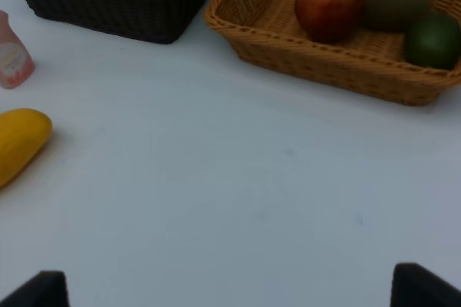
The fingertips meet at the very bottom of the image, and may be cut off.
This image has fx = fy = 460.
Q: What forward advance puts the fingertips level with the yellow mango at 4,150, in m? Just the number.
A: 0.326
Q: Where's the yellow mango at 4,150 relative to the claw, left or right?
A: left
